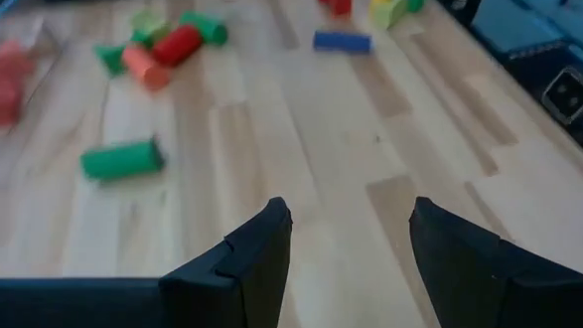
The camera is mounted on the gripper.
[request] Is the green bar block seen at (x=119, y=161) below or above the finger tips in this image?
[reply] In the image, the green bar block seen at (x=119, y=161) is above the finger tips.
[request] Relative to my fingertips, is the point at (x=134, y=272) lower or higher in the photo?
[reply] In the photo, the point at (x=134, y=272) appears lower than the fingertips.
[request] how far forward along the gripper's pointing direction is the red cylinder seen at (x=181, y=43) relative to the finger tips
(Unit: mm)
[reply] The axial distance from the jaws to the red cylinder seen at (x=181, y=43) is 330 mm.
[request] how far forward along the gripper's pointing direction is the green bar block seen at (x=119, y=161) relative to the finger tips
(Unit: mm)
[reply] The axial distance from the jaws to the green bar block seen at (x=119, y=161) is 173 mm.
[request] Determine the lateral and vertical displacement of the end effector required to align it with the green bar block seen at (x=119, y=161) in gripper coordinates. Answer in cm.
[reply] The alignment correction needed for the green bar block seen at (x=119, y=161) in the gripper frame is 19.2 cm to the left and 4.5 cm down.
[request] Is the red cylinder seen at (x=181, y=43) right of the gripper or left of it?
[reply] Compared with the jaws, the red cylinder seen at (x=181, y=43) is off to the left.
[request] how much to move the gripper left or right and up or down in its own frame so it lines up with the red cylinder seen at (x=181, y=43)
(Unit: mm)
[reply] Aligning the claw with the red cylinder seen at (x=181, y=43) in the end effector's frame takes 186 mm to the left and 55 mm up.
